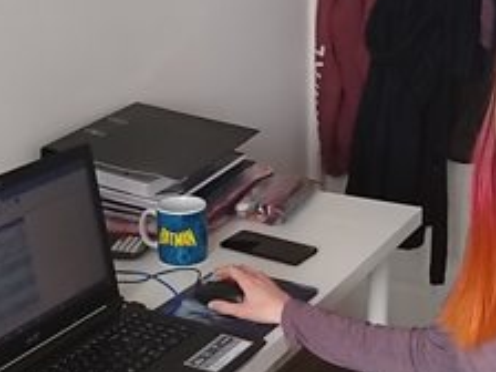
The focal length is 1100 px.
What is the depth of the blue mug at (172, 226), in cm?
176.3
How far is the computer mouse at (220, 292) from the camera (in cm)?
165.0
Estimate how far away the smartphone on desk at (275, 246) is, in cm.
184.3
